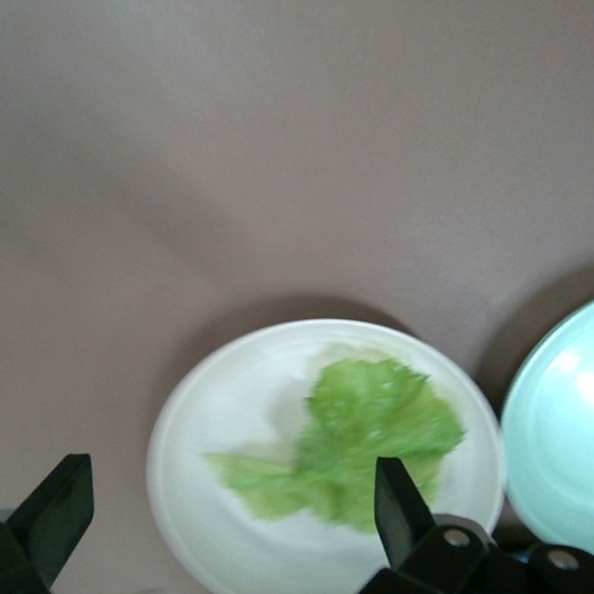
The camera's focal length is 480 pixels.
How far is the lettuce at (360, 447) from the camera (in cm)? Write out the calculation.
Real size ≈ 14.8 cm
Opposite edges: (266, 519), (434, 392)
Apparent size = √((434 - 266)² + (519 - 392)²) = 211 px
Depth = focal length · real size / apparent size = 480 · 14.8 / 211 = 33.7 cm
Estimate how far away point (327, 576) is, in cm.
34.7
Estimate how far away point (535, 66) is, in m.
0.267
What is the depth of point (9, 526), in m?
0.112
